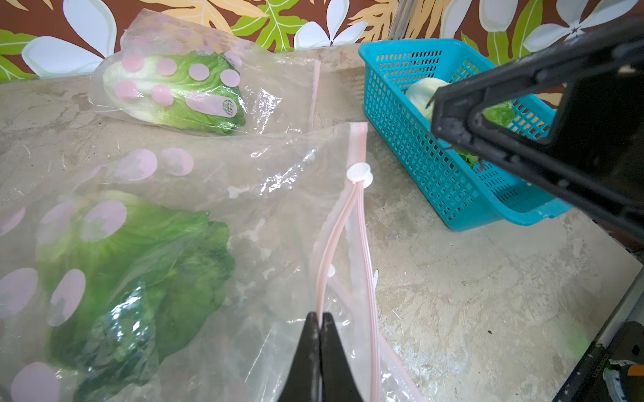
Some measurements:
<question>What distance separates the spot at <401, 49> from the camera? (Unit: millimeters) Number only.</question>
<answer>429</answer>
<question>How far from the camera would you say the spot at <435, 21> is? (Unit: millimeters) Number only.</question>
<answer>607</answer>
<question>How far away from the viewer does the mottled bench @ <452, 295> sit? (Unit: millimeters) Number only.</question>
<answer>291</answer>
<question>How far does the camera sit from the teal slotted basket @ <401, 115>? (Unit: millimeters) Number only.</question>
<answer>340</answer>
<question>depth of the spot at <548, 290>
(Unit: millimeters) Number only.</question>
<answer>317</answer>
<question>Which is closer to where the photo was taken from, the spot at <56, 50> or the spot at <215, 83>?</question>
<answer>spot at <215, 83></answer>
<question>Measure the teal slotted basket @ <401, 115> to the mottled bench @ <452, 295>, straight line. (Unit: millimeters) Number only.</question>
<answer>245</answer>
